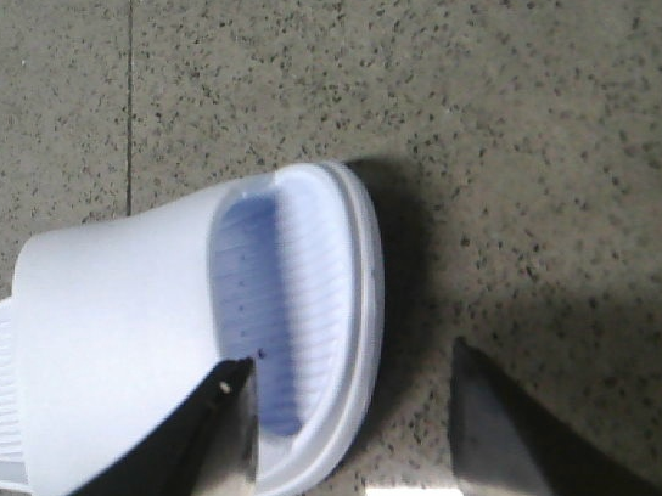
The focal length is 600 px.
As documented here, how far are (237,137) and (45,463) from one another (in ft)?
0.442

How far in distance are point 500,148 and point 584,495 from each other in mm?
129

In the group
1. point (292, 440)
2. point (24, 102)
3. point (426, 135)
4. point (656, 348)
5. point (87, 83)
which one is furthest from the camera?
point (24, 102)

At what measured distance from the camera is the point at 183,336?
17.8 cm

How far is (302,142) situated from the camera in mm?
225

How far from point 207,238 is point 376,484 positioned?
0.298 ft

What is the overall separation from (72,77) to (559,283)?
10.74 inches

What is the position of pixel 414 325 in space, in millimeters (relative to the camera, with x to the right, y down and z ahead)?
(26, 24, 187)

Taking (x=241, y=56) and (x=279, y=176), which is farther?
(x=241, y=56)

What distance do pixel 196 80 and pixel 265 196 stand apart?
0.100 m

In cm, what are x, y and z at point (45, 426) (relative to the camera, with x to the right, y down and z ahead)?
(-8.9, 5.6, 19.2)

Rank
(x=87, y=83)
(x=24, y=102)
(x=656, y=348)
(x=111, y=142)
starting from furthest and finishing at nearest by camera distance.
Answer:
1. (x=24, y=102)
2. (x=87, y=83)
3. (x=111, y=142)
4. (x=656, y=348)

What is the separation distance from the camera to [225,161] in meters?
0.246

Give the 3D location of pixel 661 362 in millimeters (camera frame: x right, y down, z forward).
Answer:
(81, 28, 148)

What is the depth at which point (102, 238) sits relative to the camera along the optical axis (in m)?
0.198

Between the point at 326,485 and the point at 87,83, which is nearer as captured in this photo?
the point at 326,485

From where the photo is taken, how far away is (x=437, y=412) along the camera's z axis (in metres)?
0.178

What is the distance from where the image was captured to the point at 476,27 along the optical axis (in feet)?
0.634

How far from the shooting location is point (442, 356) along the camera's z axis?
18.0 cm

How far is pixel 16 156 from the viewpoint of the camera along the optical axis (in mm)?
339

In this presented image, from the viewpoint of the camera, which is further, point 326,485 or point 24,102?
point 24,102

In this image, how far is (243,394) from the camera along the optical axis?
0.104 metres
